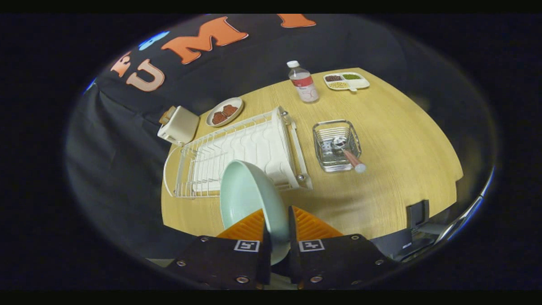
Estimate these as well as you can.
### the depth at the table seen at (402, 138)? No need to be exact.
10 in.

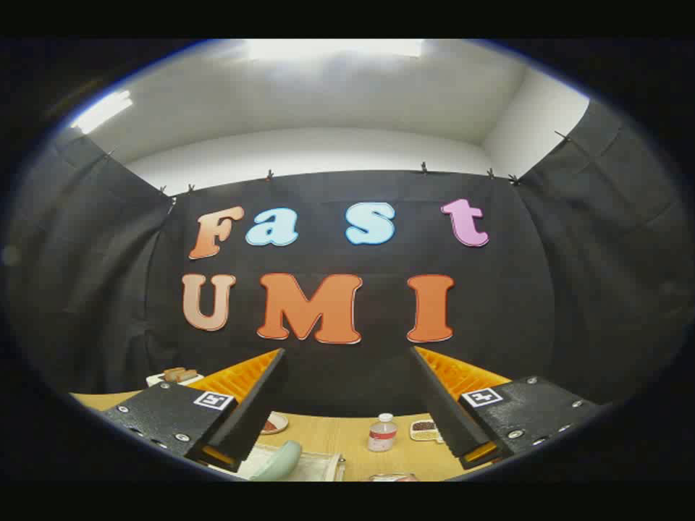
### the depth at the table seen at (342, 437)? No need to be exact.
20 in.

